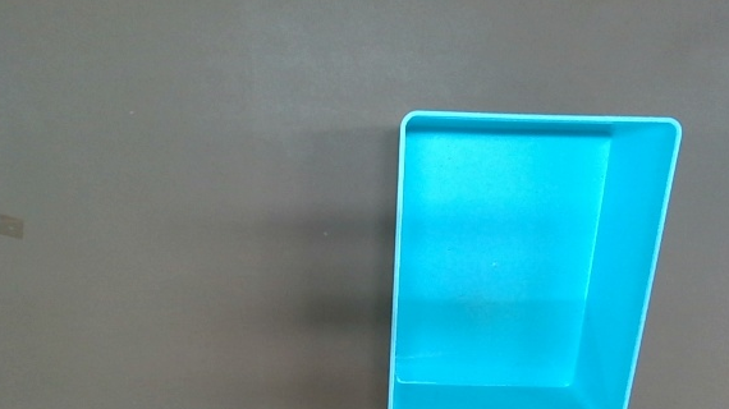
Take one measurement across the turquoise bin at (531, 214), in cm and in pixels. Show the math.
Actual span ≈ 25.7 cm
Edge pixels: (394, 272), (652, 283)
Apparent span = √((652 - 394)² + (283 - 272)²) = 258 px
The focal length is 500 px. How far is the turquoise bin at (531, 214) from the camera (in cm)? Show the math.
Depth = focal length · actual span / apparent span = 500 · 25.7 / 258 = 49.8 cm
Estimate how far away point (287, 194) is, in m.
0.537
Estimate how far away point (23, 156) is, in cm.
52.7
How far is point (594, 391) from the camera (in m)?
0.548
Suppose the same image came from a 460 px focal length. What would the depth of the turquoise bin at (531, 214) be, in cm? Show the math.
Depth = focal length · actual span / apparent span = 460 · 25.7 / 258 = 45.8 cm
